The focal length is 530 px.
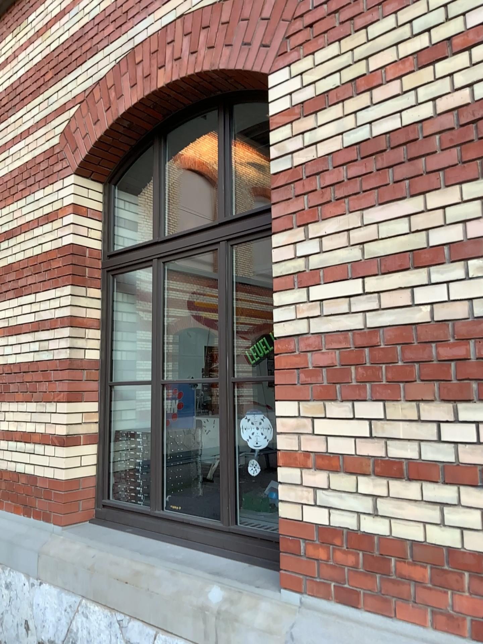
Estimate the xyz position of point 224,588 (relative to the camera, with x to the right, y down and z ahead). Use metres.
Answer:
(-0.07, 1.23, 2.40)

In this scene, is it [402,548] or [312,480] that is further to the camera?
[312,480]

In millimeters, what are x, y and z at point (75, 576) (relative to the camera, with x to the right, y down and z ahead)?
(-948, 1499, 3062)

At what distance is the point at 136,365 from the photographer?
4004mm

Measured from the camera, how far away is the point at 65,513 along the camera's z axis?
3465 millimetres

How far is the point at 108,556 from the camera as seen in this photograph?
294cm

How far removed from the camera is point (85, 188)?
12.2ft

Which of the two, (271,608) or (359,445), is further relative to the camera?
(271,608)

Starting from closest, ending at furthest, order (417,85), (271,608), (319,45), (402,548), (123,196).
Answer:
(402,548)
(417,85)
(271,608)
(319,45)
(123,196)

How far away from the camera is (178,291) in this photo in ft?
16.1

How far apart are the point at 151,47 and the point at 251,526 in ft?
9.34

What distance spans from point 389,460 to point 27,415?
2701mm

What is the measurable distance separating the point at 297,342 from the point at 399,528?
2.72 ft

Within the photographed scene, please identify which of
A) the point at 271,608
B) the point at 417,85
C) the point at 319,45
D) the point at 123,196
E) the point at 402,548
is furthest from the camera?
the point at 123,196

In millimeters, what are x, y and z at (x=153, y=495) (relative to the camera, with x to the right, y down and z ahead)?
(-551, 1143, 3375)

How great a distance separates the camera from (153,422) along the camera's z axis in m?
3.40

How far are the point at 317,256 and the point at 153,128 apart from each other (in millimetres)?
1715

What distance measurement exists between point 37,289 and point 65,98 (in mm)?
1398

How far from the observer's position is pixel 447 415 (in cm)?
186

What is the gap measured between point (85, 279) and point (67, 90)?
1.40m

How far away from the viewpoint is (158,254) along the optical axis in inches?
133

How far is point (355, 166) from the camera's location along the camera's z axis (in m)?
2.20

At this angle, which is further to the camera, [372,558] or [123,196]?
[123,196]
